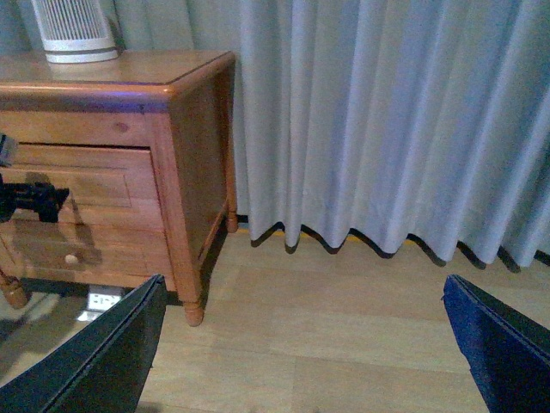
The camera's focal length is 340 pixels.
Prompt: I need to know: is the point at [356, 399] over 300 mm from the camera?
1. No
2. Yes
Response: 2

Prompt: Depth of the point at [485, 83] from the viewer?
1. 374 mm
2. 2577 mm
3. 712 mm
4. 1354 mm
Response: 3

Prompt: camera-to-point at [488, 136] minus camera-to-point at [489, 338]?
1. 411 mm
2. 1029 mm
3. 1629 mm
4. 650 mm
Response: 4

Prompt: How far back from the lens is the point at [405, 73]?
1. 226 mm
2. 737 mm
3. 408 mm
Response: 2

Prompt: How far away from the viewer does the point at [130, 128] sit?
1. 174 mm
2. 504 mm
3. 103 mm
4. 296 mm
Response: 2

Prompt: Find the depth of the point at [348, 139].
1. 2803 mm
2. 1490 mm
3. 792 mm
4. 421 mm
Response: 3

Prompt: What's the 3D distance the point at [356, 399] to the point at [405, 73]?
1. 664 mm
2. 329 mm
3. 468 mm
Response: 1

